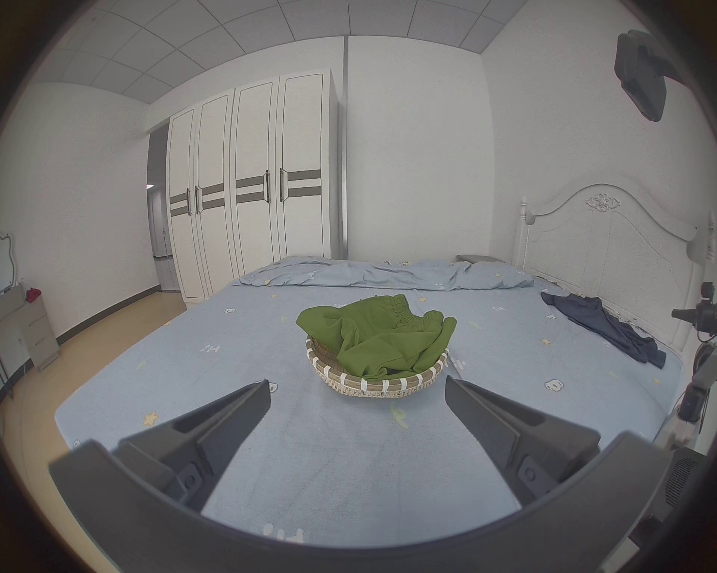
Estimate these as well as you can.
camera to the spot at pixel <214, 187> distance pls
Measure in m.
1.23 meters.
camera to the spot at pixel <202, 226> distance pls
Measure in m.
1.33 meters.
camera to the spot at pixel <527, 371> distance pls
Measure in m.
0.33 meters.
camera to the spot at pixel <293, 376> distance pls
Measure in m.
0.36 meters.
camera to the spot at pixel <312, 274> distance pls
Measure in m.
0.93 meters.
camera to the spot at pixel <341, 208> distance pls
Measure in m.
1.75 meters.
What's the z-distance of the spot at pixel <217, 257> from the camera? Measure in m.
1.42 meters.
